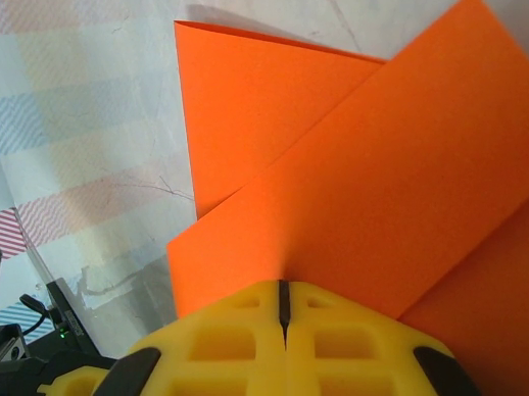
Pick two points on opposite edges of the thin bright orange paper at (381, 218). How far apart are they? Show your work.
Actual size ≈ 3.4 cm
Edges: (302, 124), (435, 283)
Apparent size = √((435 − 302)² + (283 − 124)²) = 207 px
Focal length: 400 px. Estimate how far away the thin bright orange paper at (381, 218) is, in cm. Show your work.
Depth = focal length × actual size / apparent size = 400 × 3.4 / 207 = 6.6 cm
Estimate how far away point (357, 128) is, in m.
0.06
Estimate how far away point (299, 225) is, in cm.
8.2
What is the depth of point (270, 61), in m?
0.07
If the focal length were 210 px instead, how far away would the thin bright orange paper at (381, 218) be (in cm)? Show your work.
Depth = focal length × actual size / apparent size = 210 × 3.4 / 207 = 3.4 cm
